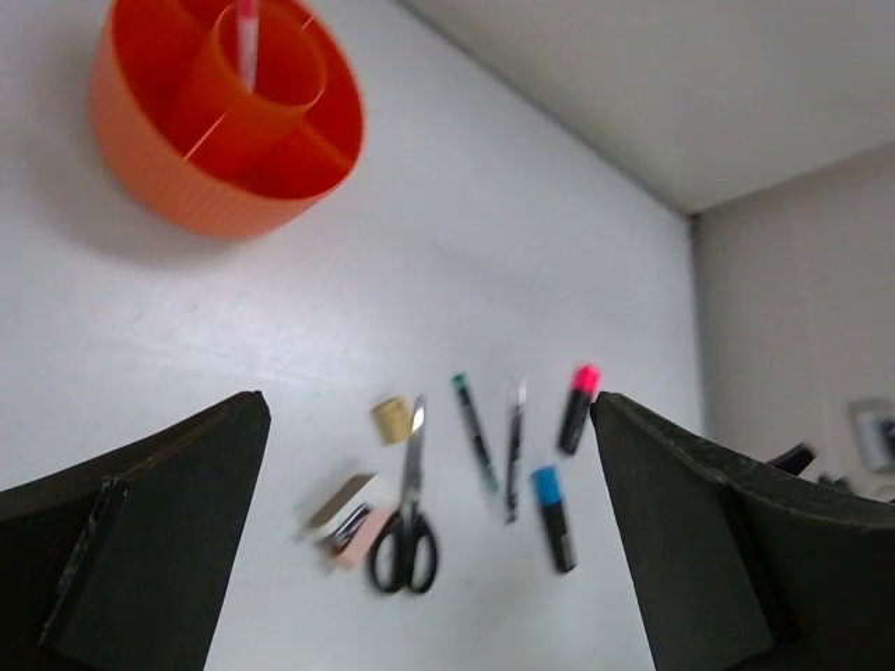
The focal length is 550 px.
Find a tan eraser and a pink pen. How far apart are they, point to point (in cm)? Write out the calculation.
Tan eraser: at (393, 415), depth: about 43.4 cm
Pink pen: at (249, 31), depth: about 29.2 cm
Difference in the image plane: about 23.4 cm
Depth difference = 43.4 - 29.2 = 14.2 cm
Straight-line distance = sqrt(difference in the image plane^2 + depth difference^2) = sqrt(23.4^2 + 14.2^2) = 27.4 cm
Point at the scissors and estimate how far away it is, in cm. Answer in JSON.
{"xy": [409, 530], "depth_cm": 43.1}
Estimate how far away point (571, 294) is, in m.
0.649
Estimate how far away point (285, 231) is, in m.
0.413
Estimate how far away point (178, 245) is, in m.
0.359
